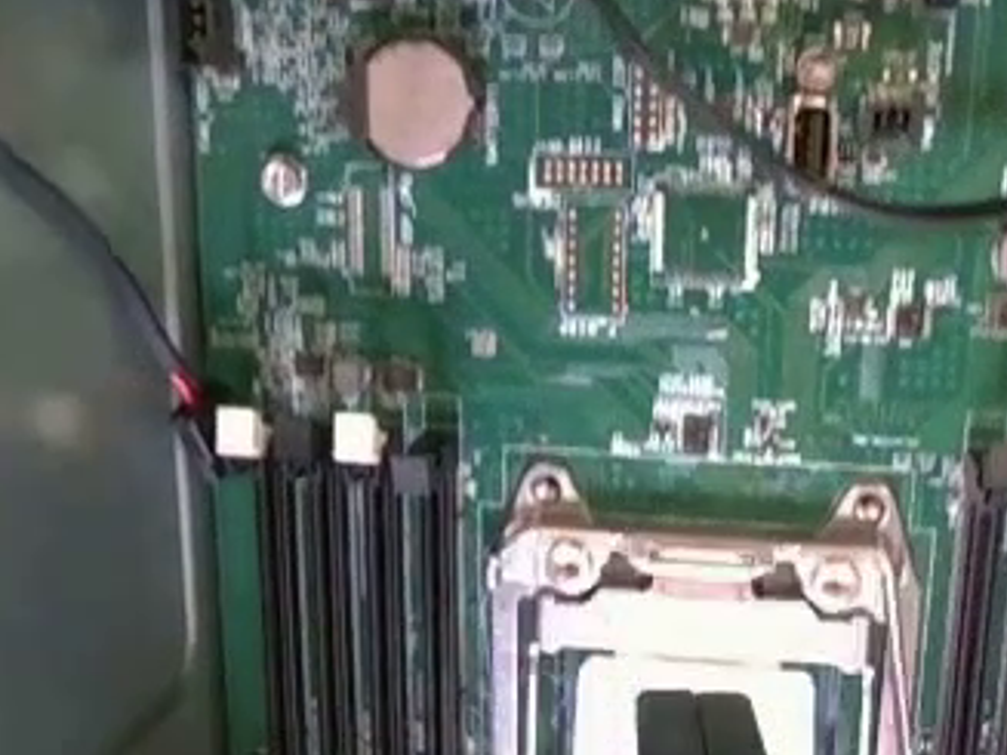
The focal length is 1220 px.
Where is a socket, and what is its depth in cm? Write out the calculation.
Position in the image: (700, 568)
Edges: (490, 649), (914, 662)
Size in the image = √((914 - 490)² + (662 - 649)²) = 424 px
Real size ≈ 7.7 cm
Depth = focal length × real size / size in the image = 1220 × 7.7 / 424 = 22.2 cm
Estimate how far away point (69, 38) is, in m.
0.176
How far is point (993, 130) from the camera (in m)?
0.195
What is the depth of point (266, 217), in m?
0.214
